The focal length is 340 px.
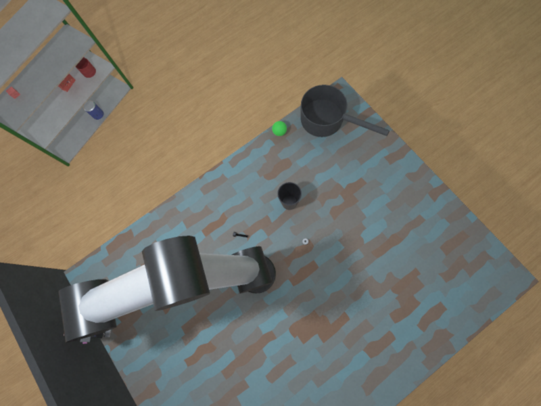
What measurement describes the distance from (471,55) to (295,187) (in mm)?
1766

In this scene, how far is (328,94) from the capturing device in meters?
1.297

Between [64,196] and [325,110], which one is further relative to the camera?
[64,196]

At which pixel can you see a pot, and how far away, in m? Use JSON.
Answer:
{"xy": [328, 111], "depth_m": 1.322}

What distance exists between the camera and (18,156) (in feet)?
6.942

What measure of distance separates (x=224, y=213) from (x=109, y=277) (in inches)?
18.25

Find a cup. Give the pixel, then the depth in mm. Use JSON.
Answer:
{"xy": [289, 195], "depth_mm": 1237}

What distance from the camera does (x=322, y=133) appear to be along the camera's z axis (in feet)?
4.162

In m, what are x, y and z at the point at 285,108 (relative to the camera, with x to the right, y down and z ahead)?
(0.095, -0.589, 2.101)

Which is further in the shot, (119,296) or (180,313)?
(180,313)

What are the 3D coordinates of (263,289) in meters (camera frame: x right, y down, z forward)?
(-0.024, 0.291, 1.126)

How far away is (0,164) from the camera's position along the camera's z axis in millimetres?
2108

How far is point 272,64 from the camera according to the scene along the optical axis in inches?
86.28

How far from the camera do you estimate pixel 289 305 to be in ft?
3.747

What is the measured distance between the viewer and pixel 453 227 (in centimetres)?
118.1

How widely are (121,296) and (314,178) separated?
2.647 ft

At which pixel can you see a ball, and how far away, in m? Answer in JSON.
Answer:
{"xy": [279, 128], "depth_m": 1.260}

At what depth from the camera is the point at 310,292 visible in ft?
3.771

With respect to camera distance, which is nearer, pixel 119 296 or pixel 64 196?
pixel 119 296

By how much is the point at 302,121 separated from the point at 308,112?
0.227 feet
